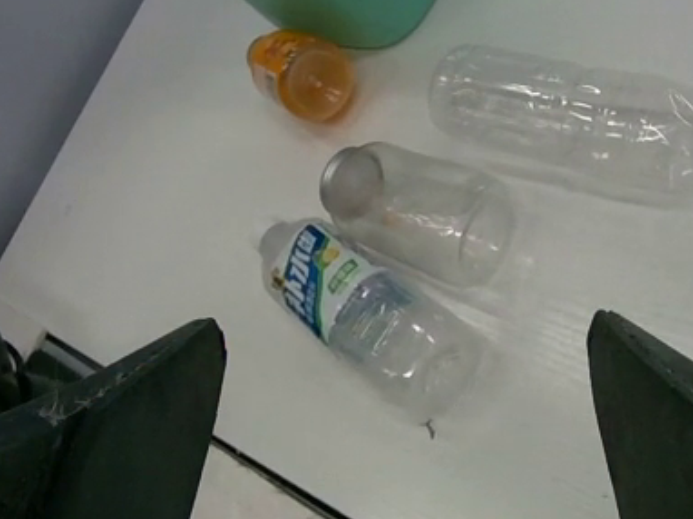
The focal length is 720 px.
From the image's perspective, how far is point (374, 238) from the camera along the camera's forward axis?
0.47 metres

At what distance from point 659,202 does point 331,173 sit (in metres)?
0.21

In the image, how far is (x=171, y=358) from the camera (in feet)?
0.41

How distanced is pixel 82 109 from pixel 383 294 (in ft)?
1.79

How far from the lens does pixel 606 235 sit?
428 mm

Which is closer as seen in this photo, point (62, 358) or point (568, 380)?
point (568, 380)

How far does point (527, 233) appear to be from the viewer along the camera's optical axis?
461 millimetres

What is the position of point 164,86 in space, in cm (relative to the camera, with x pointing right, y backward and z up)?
(-18.7, -76.1, 17.9)

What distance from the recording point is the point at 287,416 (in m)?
0.52

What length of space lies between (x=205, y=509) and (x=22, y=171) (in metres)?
0.50

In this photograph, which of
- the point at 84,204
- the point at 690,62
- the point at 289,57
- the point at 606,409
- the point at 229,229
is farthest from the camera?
the point at 84,204

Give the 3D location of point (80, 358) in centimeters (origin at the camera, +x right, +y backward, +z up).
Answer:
(-23.7, -67.7, -8.8)

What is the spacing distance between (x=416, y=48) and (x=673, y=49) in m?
0.21

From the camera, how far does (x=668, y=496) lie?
9.7cm

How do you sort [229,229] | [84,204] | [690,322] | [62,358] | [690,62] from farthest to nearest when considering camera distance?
[84,204] → [62,358] → [229,229] → [690,62] → [690,322]

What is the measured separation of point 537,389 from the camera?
0.42 metres

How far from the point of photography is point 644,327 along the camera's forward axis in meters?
0.40

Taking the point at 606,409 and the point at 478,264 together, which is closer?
the point at 606,409

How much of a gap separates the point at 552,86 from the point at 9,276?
2.014 feet

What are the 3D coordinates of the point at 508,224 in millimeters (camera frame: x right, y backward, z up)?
(105, -453, 23)

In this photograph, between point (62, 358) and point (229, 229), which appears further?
point (62, 358)

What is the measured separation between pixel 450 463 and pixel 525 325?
0.314ft

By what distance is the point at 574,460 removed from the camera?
1.294ft
